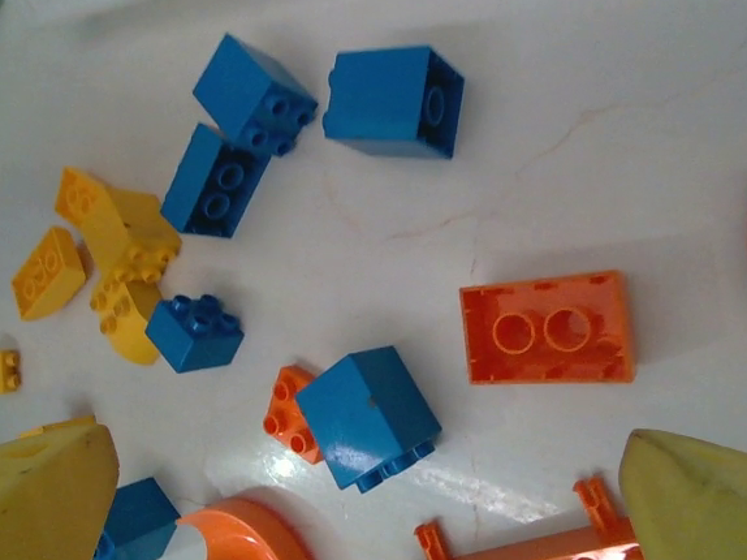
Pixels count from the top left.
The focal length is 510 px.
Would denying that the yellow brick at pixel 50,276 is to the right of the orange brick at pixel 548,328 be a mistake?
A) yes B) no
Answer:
B
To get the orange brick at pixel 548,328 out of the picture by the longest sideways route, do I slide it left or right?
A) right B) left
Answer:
B
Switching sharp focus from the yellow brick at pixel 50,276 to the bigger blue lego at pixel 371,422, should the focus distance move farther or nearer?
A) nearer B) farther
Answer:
A
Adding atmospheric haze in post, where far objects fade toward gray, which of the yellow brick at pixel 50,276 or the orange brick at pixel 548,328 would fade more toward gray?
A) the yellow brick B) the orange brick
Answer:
A
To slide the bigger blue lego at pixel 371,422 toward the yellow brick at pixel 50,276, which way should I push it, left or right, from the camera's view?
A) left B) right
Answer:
A
